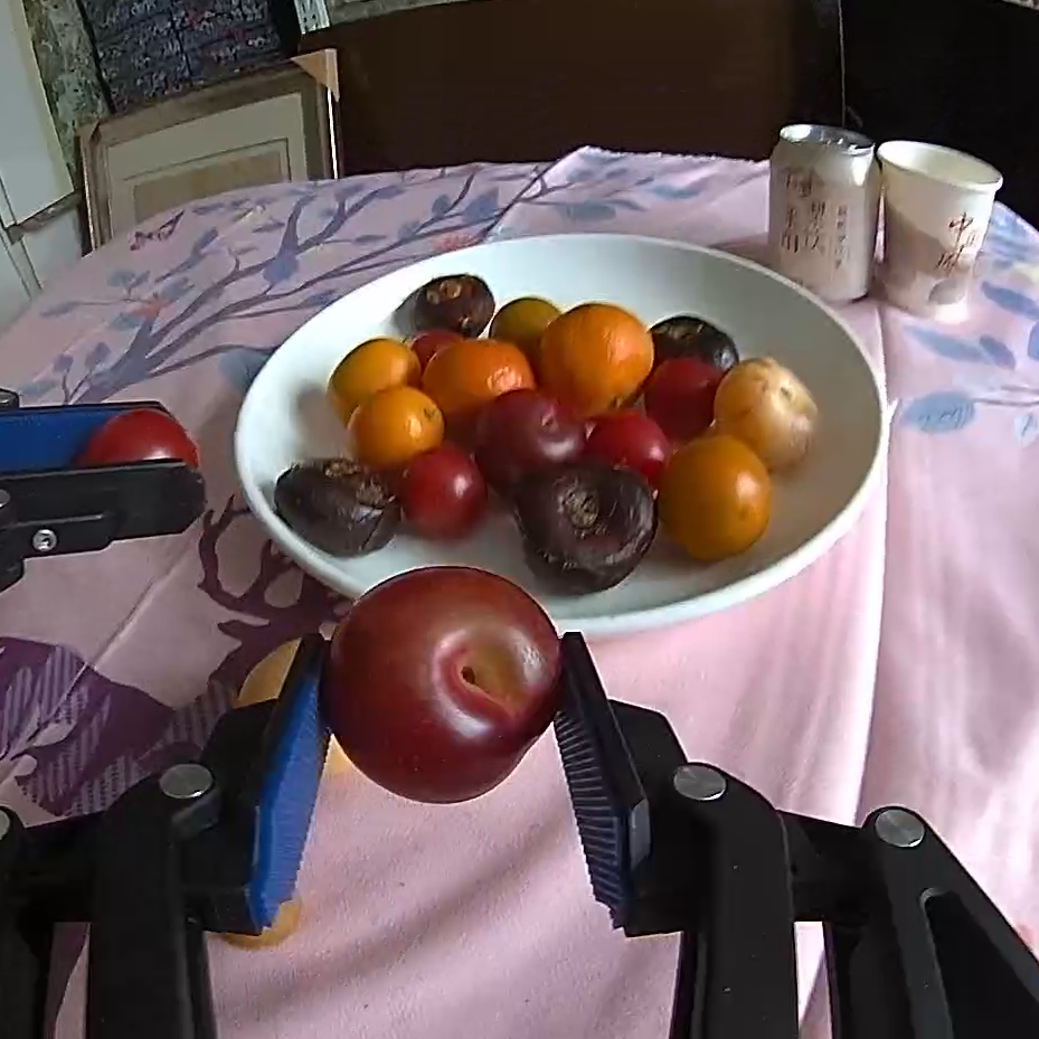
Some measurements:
> Find the depth of the counter located at (999, 721). Measure in centimeters. Tell me briefly.
I'd estimate 14.4 cm.
> In terms of distance to the camera, which is greater: the white plate located at (844, 443) or the plum located at (441, 685)? Tell me briefly.
The white plate, it's more distant.
> In this image, is the plum located at (441, 685) narrower than 2.3 cm? Yes or no?
no
